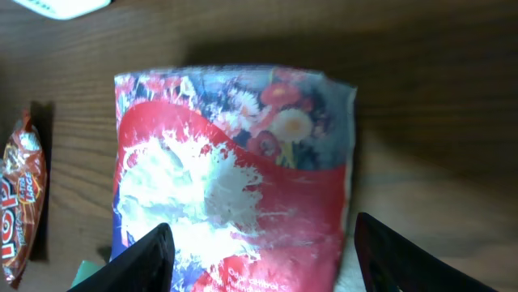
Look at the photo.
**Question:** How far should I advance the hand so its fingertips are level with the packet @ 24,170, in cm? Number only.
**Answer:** 15.7

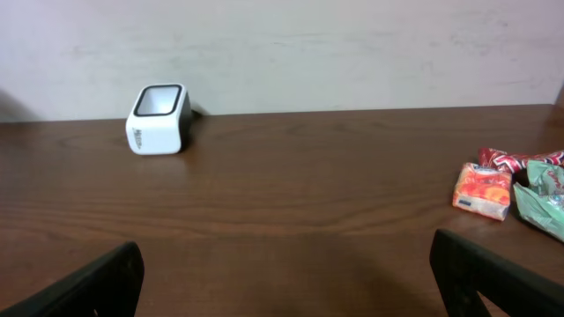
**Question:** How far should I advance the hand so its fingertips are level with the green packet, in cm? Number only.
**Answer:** 18.2

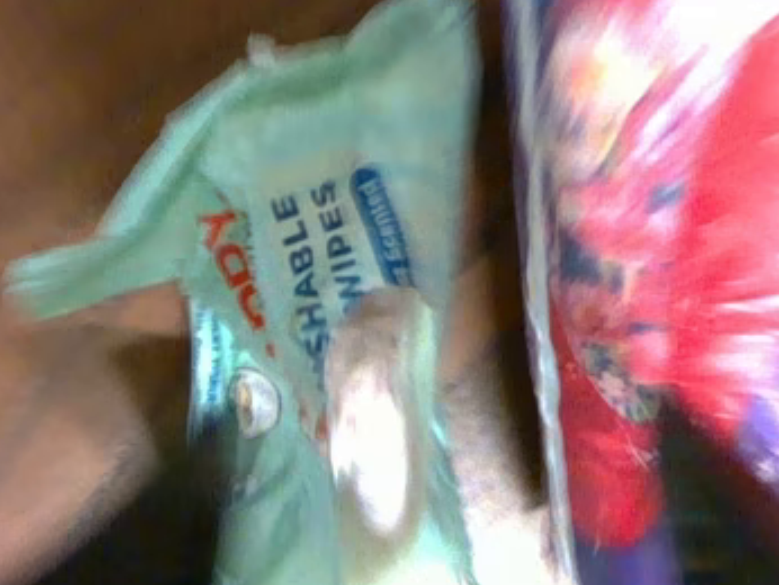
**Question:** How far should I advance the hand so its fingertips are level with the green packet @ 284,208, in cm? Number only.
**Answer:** 4.9

